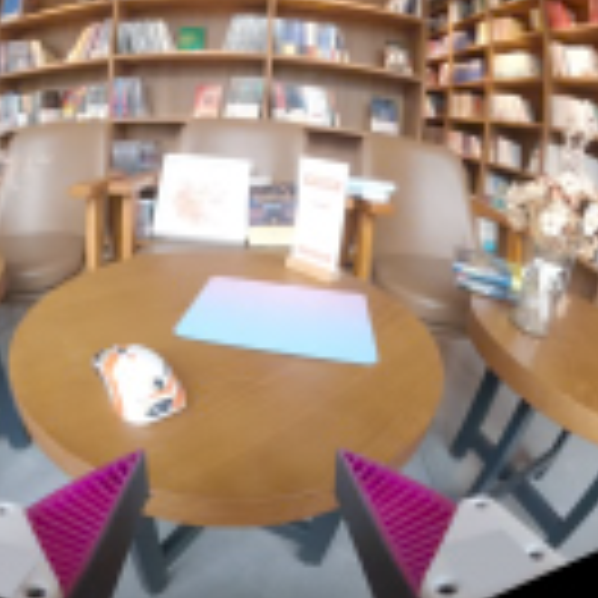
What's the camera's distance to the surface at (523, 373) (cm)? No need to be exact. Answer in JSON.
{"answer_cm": 52}
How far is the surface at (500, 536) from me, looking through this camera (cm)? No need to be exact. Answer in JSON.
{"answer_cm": 8}
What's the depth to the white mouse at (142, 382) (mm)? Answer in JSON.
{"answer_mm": 343}
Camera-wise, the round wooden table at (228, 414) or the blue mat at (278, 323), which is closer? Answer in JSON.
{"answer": "round wooden table"}
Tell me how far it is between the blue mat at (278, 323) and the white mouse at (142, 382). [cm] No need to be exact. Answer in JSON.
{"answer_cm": 24}
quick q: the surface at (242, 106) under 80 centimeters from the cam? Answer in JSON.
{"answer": false}
